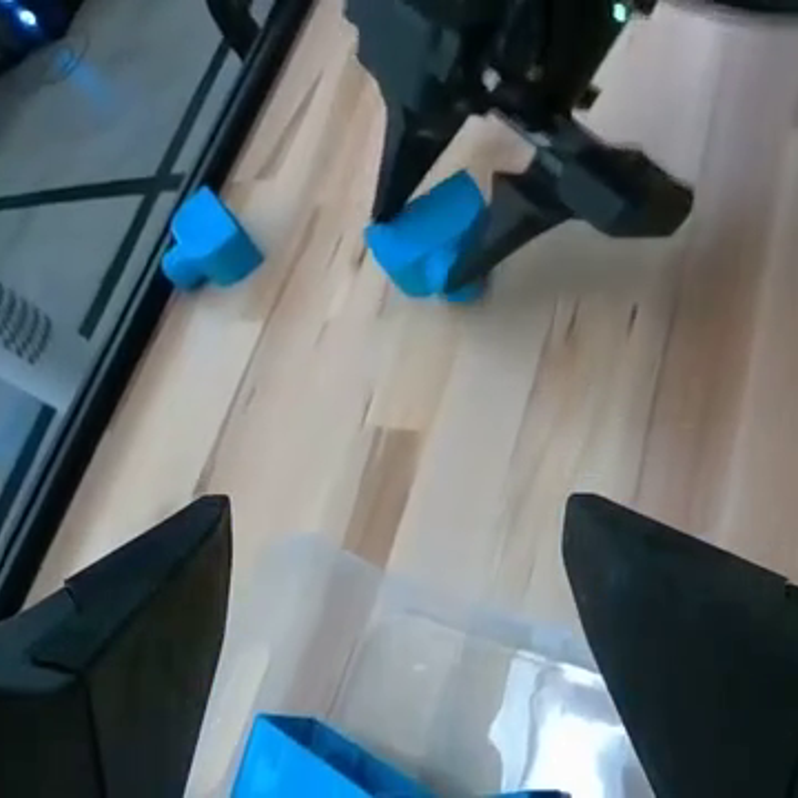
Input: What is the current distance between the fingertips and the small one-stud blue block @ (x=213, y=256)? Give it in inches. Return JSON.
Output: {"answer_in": 14.7}
